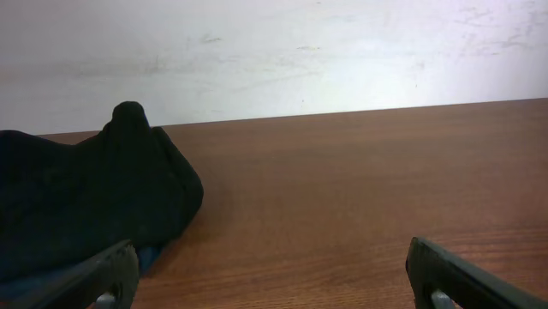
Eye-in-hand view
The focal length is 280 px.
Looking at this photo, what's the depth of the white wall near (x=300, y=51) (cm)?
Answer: 56.7 centimeters.
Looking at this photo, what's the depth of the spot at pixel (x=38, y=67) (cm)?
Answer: 52.6 centimeters.
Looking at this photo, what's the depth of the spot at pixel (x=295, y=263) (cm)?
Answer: 29.5 centimeters.
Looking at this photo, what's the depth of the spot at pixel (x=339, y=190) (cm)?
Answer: 40.1 centimeters.
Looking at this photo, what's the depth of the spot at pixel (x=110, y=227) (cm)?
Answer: 25.7 centimeters.
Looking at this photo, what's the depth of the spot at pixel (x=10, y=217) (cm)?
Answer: 28.8 centimeters.
